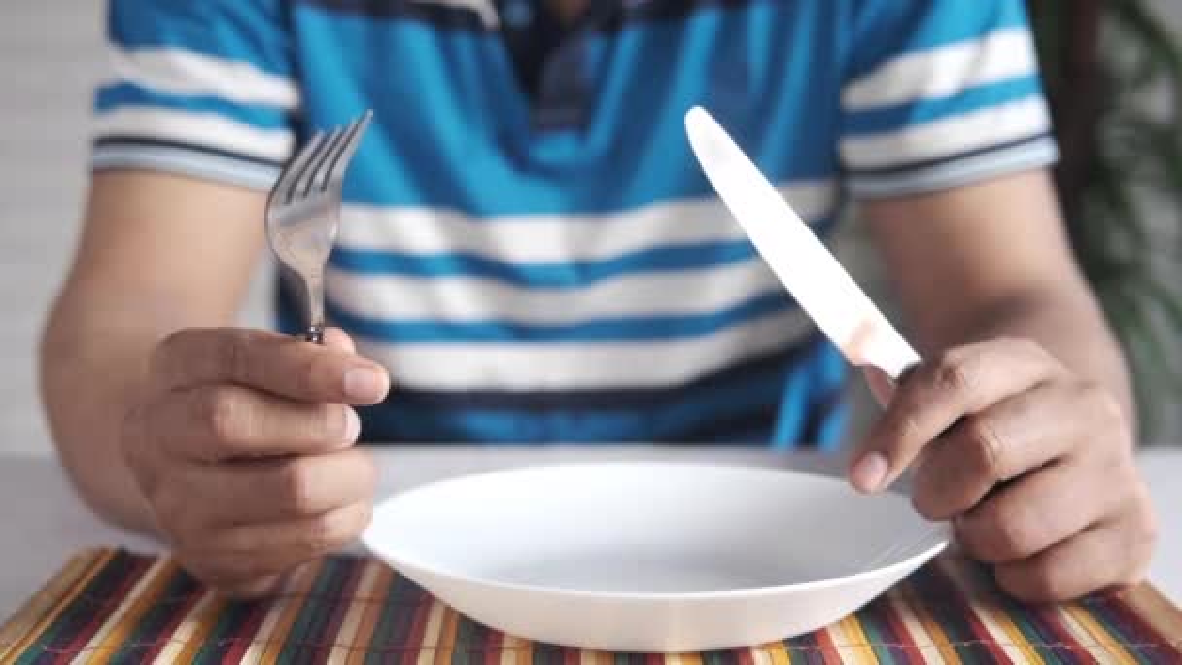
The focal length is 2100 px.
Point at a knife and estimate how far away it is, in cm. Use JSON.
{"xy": [798, 253], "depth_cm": 83.1}
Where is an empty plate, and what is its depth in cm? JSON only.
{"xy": [650, 551], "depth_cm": 92.1}
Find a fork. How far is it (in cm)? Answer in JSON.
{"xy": [312, 214], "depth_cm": 84.4}
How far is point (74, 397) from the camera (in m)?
1.07
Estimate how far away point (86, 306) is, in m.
1.14
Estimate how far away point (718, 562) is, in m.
0.91
